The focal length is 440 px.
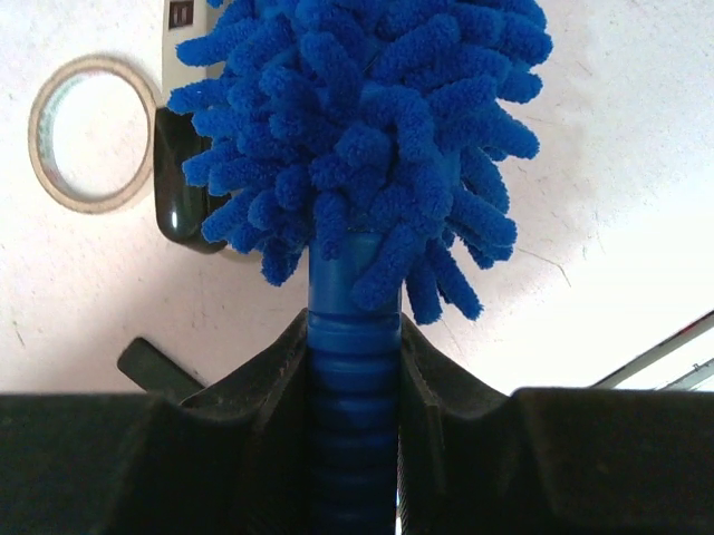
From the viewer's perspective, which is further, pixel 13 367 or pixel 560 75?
pixel 13 367

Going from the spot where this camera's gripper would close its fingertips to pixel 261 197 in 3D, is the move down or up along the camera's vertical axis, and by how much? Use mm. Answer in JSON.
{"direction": "up", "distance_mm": 34}

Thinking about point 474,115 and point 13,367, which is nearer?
point 474,115

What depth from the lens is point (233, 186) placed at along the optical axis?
0.339 feet

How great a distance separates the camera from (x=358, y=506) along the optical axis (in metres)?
0.108

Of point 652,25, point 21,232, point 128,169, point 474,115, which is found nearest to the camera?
point 474,115

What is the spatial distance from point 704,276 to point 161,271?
0.919 feet

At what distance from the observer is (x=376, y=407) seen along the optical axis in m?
0.108

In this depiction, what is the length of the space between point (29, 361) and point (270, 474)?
30.0cm

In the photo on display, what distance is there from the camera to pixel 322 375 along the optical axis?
108mm

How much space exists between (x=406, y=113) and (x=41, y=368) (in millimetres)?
302

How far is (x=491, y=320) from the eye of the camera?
21.7 centimetres

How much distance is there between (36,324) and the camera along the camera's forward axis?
28.1 cm

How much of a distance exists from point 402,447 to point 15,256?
296 mm

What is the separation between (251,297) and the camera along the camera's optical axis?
0.246m

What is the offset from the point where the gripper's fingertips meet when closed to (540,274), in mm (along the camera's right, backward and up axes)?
(90, -62, 14)

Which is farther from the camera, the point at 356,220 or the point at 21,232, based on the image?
the point at 21,232

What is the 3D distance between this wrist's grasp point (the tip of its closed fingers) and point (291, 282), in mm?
97

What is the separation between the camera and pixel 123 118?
25.8cm

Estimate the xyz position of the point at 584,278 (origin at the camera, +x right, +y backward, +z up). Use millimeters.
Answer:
(108, -207, -5)

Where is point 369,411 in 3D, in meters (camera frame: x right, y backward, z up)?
(0.003, -0.107, -0.035)

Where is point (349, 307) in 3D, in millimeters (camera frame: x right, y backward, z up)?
(-2, -107, -10)

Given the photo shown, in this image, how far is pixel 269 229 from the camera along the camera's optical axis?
0.103 metres

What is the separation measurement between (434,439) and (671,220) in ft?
0.634

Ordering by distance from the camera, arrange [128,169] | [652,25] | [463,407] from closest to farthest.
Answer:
[463,407], [652,25], [128,169]

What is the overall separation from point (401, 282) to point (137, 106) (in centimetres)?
22.7

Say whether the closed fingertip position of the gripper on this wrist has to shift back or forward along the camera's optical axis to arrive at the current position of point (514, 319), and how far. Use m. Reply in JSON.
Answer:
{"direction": "forward", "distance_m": 0.066}
